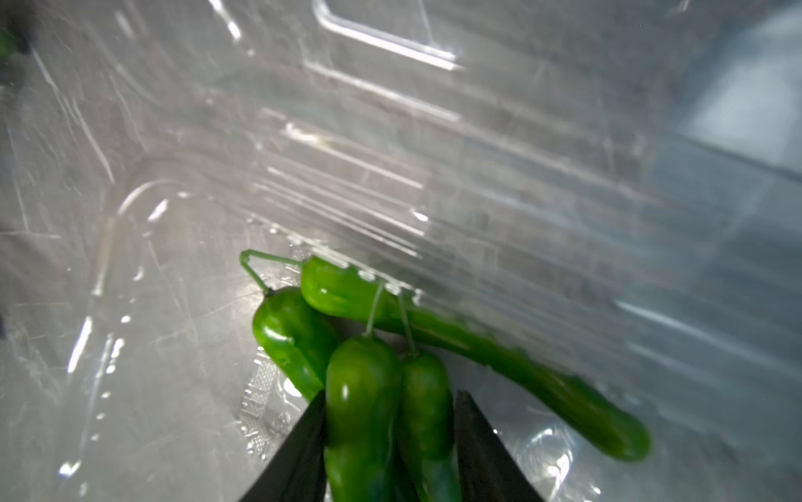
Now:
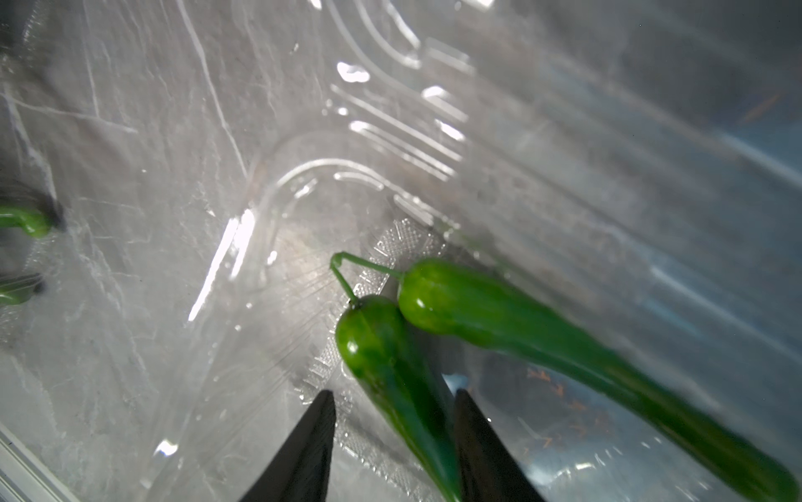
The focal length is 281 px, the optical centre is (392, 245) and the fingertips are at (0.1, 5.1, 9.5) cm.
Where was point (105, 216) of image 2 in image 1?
[39, 316]
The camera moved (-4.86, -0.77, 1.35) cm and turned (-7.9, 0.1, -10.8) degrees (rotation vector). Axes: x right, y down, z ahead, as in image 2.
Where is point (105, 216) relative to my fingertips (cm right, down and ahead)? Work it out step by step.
Match in image 1: (39, 316)
Lens distortion: small
Corrected for the turn = (39, 316) rotated by (7.9, -0.1, 10.8) degrees = (37, 210)
Shift in x = 37 - 105 = -68 px
Pixels from centre = 37 - 392 = -355 px
Depth = (focal length · move right - pixels from centre · move ahead) / shift = (281 · (-4.86) - (-355) · 1.35) / (-68) = (-1365.66 - (-479.25)) / (-68) = -886.41 / (-68) = 13.0 cm
Right of the camera ≈ -13.3 cm
Down from the camera ≈ -1.2 cm
From the fingertips = (right, down, depth) - fingertips = (-13.3, -1.2, 13.0) - (0.1, 5.1, 9.5) = (-13.4, -6.3, 3.5) cm
Is that point where the fingertips would close? no
